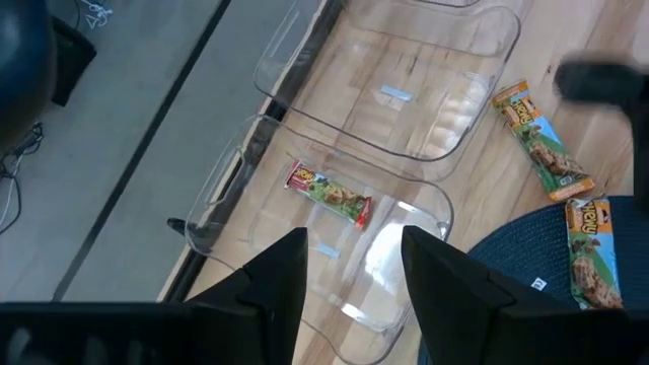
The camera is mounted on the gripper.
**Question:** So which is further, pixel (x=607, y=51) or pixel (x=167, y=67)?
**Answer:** Pixel (x=167, y=67).

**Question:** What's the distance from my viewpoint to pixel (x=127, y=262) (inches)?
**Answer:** ~67.2 in.

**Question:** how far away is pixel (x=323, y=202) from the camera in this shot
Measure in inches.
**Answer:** ~16.3 in.

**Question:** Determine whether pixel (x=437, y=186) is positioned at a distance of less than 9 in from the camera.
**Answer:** No.

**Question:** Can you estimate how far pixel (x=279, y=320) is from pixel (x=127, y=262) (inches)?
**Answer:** ~77.6 in.

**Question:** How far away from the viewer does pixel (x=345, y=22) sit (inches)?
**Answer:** ~19.8 in.

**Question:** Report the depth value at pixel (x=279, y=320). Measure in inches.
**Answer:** ~2.7 in.

